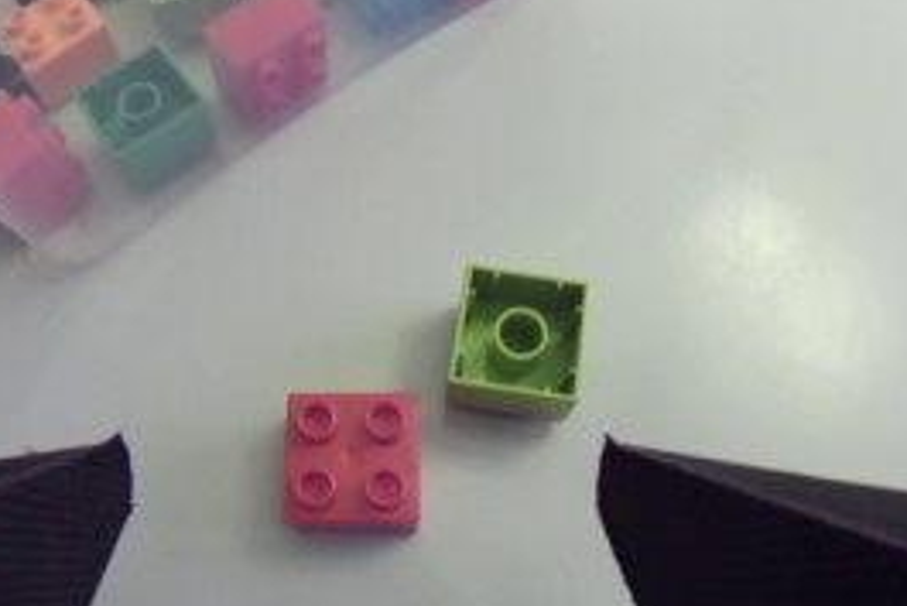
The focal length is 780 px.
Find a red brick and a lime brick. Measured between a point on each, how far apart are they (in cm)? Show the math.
Red brick: pixel (357, 457), depth ≈ 17.7 cm
Lime brick: pixel (521, 344), depth ≈ 19.4 cm
Gap in the image plane ≈ 4.8 cm
Depth gap = 19.4 - 17.7 = 1.7 cm
Total distance = √(gap in the image plane² + depth gap²) = √(4.8² + 1.7²) = 5.1 cm
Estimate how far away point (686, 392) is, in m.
0.196
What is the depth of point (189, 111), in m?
0.203
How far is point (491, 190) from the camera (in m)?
0.227
